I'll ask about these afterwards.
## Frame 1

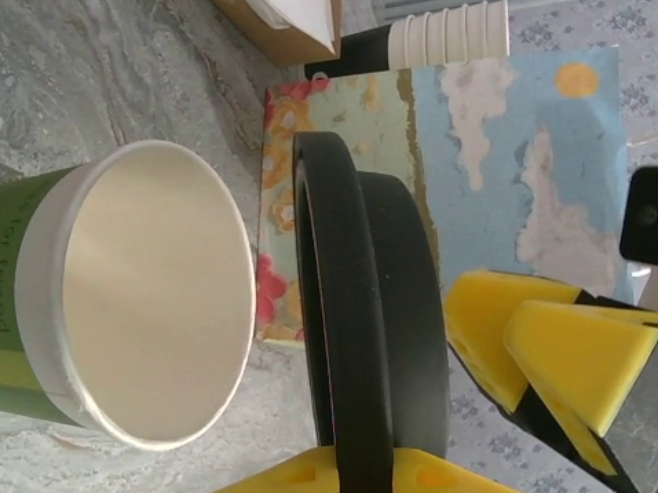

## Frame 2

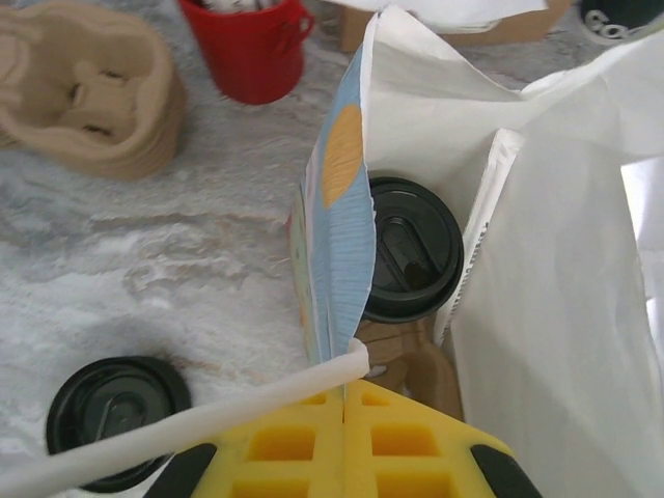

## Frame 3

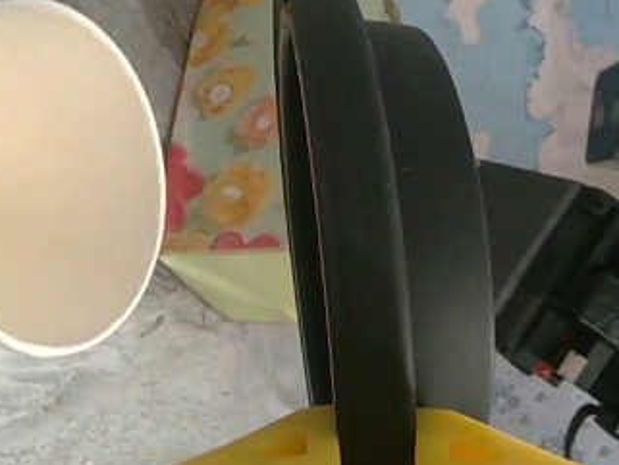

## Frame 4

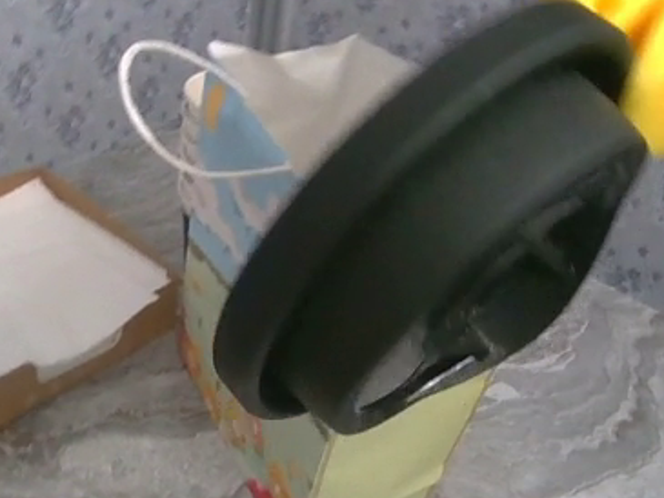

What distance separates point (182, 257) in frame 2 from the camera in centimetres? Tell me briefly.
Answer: It's 35.8 cm away.
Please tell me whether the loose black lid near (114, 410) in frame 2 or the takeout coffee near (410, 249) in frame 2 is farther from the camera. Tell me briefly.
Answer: the loose black lid
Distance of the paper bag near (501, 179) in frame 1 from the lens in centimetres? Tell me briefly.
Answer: Looks like 36.9 cm.
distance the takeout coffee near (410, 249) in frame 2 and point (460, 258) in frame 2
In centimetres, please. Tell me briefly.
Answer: I'd say 2.9 cm.
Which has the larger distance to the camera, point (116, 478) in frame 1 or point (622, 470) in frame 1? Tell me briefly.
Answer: Point (116, 478) in frame 1 is more distant.
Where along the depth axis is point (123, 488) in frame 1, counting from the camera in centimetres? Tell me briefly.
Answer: 28.3 cm, roughly.
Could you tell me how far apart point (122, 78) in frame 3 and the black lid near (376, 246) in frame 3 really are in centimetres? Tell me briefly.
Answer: That's roughly 15.9 cm.
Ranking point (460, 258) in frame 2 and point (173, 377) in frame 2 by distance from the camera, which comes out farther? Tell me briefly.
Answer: It would be point (173, 377) in frame 2.
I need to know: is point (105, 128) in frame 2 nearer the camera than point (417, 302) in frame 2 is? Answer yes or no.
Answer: no
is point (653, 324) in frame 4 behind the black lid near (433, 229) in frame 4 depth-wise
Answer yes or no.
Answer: yes
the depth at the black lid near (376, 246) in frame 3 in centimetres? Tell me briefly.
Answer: Close to 7.8 cm.
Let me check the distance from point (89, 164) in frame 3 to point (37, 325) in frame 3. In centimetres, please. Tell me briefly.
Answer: Approximately 5.6 cm.
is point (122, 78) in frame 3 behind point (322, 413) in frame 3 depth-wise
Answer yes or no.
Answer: yes
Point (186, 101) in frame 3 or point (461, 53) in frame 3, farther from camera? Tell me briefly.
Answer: The farther one is point (186, 101) in frame 3.
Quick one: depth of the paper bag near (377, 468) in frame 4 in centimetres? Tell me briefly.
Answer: Close to 42.0 cm.
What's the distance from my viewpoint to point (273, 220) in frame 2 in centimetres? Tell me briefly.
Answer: Its depth is about 36.7 cm.
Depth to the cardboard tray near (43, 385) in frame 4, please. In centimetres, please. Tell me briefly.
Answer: Estimated at 50.5 cm.
